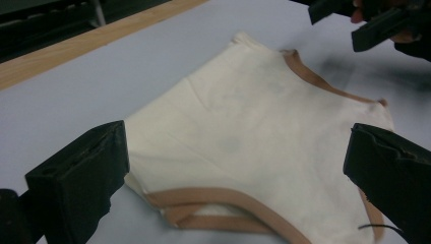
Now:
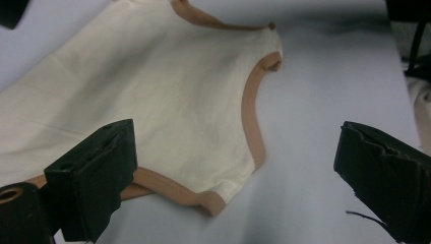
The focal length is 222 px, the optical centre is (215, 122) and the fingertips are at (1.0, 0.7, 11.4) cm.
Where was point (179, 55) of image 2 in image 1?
[293, 107]
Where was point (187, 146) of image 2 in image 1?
[308, 199]
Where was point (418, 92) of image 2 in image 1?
out of view
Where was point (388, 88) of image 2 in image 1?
out of view
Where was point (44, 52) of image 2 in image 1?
[178, 73]
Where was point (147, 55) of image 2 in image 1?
[264, 99]
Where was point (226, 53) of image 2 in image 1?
[340, 117]
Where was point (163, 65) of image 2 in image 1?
[279, 113]
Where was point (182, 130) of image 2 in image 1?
[302, 182]
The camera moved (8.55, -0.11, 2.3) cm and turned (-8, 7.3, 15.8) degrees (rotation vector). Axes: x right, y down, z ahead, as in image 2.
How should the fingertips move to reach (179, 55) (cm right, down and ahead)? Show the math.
Match in image 1: (293, 107)
Lens distortion: small
With the camera's turn undone = (293, 107) rotated by (8, -7.3, -15.8) degrees = (253, 60)
Shift in x = 253 - 179 = 74 px
Pixels from centre = 253 - 215 = 38 px
Depth = (focal length * move right - pixels from centre * move ahead) / shift = (222 * 8.55 - 38 * 2.3) / 74 = (1898.1 - 87.4) / 74 = 1810.7 / 74 = 24.5 cm
Right of the camera = (x - centre x) * depth / focal length = (179 - 215) * 24.5 / 222 = -4.0 cm
Down from the camera = (y - centre y) * depth / focal length = (55 - 122) * 24.5 / 222 = -7.4 cm
From the fingertips = (right, down, depth) - fingertips = (-4.0, -7.4, 24.5) - (1.0, 0.7, 11.4) = (-5.0, -8.1, 13.1) cm
Would the fingertips close on that exact spot? no
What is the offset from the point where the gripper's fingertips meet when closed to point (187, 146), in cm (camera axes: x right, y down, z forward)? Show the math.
Match in image 1: (308, 199)
Lens distortion: small
With the camera's turn undone = (308, 199) rotated by (8, -7.3, -15.8) degrees = (286, 141)
Shift in x = 286 - 187 = 99 px
Pixels from centre = 286 - 215 = 71 px
Depth = (focal length * move right - pixels from centre * move ahead) / shift = (222 * 8.55 - 71 * 2.3) / 99 = (1898.1 - 163.3) / 99 = 1734.8 / 99 = 17.5 cm
Right of the camera = (x - centre x) * depth / focal length = (187 - 215) * 17.5 / 222 = -2.2 cm
Down from the camera = (y - centre y) * depth / focal length = (146 - 122) * 17.5 / 222 = 1.9 cm
From the fingertips = (right, down, depth) - fingertips = (-2.2, 1.9, 17.5) - (1.0, 0.7, 11.4) = (-3.2, 1.2, 6.1) cm
Would the fingertips close on that exact spot? no
